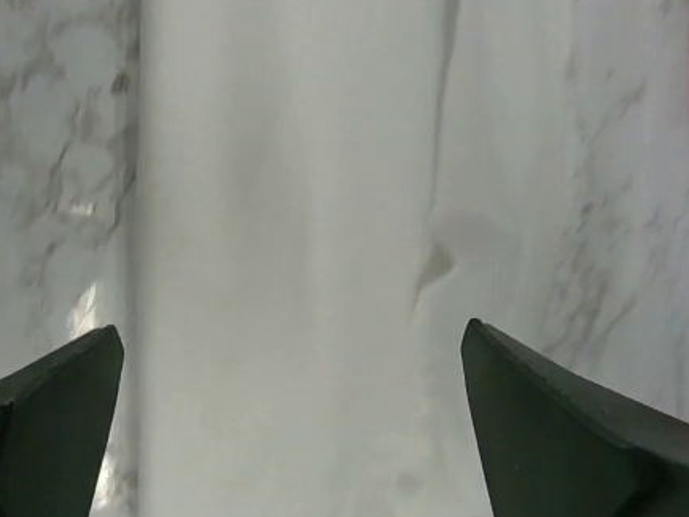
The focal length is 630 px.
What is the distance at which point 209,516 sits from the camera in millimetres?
250

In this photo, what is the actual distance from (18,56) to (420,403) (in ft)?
0.79

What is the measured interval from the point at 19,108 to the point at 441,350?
22.7 cm

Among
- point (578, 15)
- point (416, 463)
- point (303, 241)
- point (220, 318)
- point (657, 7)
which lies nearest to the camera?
point (220, 318)

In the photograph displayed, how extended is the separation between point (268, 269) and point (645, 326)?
335 mm

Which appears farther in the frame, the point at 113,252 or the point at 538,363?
the point at 113,252

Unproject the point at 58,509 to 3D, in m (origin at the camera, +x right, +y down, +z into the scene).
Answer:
(-0.051, 0.045, 0.106)

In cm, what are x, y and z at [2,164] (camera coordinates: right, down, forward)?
(-10.4, -2.9, 18.2)

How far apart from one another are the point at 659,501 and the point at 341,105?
0.21 metres

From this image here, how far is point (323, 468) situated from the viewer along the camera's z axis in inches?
11.29

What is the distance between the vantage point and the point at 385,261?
11.50 inches

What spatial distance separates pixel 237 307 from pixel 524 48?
207 mm

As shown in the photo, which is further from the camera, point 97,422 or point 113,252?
point 113,252

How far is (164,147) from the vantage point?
215 millimetres

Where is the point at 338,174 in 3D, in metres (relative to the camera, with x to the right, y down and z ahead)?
(-0.003, -0.036, 0.266)

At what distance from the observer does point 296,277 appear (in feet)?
0.85

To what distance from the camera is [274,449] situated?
266 mm

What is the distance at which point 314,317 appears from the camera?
270mm

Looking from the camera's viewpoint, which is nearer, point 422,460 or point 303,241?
point 303,241

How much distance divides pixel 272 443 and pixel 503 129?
0.20 m

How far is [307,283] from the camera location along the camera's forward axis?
0.27 m

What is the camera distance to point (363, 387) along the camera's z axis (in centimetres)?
29.5

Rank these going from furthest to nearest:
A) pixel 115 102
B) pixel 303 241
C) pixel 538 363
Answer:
pixel 303 241
pixel 115 102
pixel 538 363
